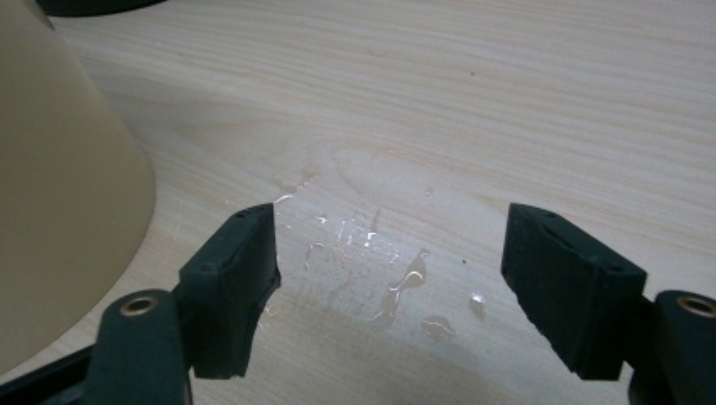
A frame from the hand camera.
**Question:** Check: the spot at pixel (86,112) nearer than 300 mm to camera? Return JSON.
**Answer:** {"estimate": true}

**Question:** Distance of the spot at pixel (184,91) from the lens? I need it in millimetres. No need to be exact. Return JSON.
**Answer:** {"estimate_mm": 212}

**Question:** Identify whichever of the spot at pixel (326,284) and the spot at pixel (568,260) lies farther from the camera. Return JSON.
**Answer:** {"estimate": "spot at pixel (326,284)"}

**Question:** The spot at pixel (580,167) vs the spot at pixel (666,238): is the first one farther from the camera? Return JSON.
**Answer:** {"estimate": true}

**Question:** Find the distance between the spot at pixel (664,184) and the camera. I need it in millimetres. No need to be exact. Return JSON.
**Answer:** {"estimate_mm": 155}

